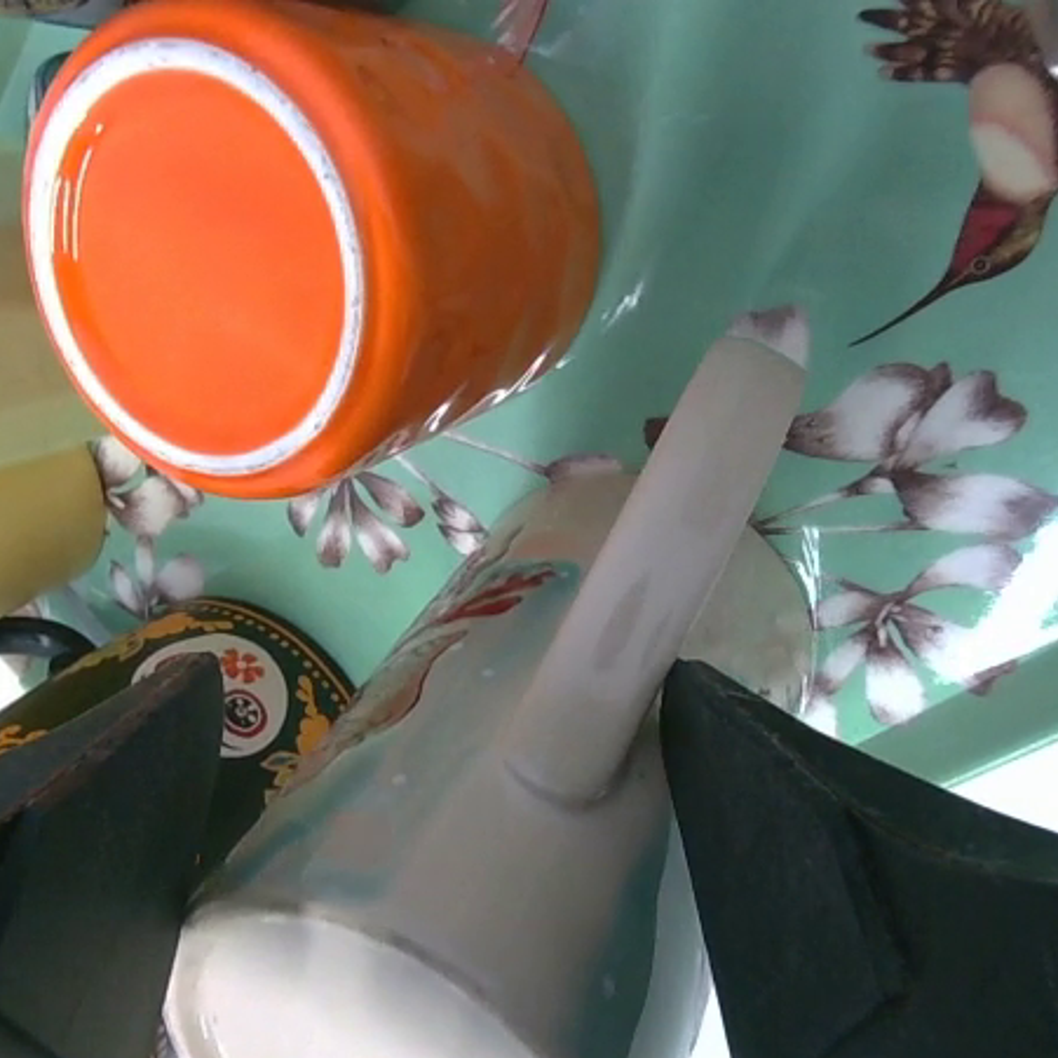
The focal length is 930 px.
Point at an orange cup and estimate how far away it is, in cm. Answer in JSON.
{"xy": [313, 221], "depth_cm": 13.9}
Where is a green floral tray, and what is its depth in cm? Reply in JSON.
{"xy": [859, 188], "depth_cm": 18.0}
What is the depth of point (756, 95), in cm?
18.2
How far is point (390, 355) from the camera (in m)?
0.144
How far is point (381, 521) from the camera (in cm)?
26.0
